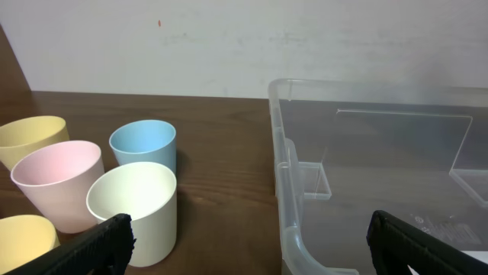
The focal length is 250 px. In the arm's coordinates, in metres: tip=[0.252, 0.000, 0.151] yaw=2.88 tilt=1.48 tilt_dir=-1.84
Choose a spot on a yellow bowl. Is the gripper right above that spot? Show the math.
Yellow bowl: pixel (27, 231)
Going straight down, the gripper lands: below the picture
Gap right in the picture ≈ -0.171 m
Gap up in the picture ≈ 0.067 m
Picture right, in the arm's axes = (cos(yaw), sin(yaw)) = (cos(2.88), sin(2.88)) = (-0.966, 0.259)
Picture up, in the arm's axes = (-sin(yaw), cos(yaw)) = (-0.259, -0.966)
Move = gap right × picture right + gap up × picture up = -0.171 × (-0.966, 0.259) + 0.067 × (-0.259, -0.966) = (0.148, -0.109) m
Goal = tip + move = (0.252, 0.000) + (0.148, -0.109) = (0.400, -0.109) m
Distance to move = √(0.148² + (-0.109)²) = 0.184 m
Lined up (within 0.02 m)? 0.184 ≥ 0.02, so no
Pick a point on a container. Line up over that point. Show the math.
Container: pixel (380, 144)
Going straight down, the gripper lands: below the picture
Gap right in the picture ≈ 0.208 m
Gap up in the picture ≈ 0.245 m
Picture right, in the arm's axes = (cos(yaw), sin(yaw)) = (cos(2.88), sin(2.88)) = (-0.966, 0.259)
Picture up, in the arm's axes = (-sin(yaw), cos(yaw)) = (-0.259, -0.966)
Move = gap right × picture right + gap up × picture up = 0.208 × (-0.966, 0.259) + 0.245 × (-0.259, -0.966) = (-0.264, -0.183) m
Goal = tip + move = (0.252, 0.000) + (-0.264, -0.183) = (-0.012, -0.183) m
Distance to move = √((-0.264)² + (-0.183)²) = 0.321 m
Already lined up (within 0.02 m)? 0.321 ≥ 0.02, so no
